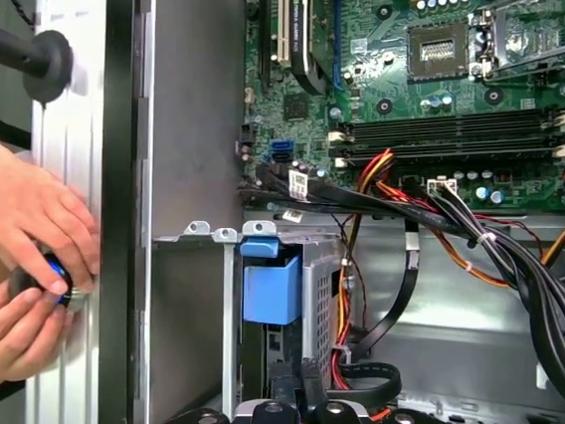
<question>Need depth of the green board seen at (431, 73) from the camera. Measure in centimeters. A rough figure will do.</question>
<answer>Somewhere near 29cm.</answer>
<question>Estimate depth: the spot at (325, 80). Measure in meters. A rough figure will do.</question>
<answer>Roughly 0.30m.</answer>
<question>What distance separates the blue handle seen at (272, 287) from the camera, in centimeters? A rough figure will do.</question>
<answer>Close to 18cm.</answer>
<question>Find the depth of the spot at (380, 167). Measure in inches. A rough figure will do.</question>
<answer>That's 10in.</answer>
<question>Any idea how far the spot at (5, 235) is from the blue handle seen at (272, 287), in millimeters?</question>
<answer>~329mm</answer>
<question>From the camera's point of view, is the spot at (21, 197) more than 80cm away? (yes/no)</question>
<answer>No</answer>
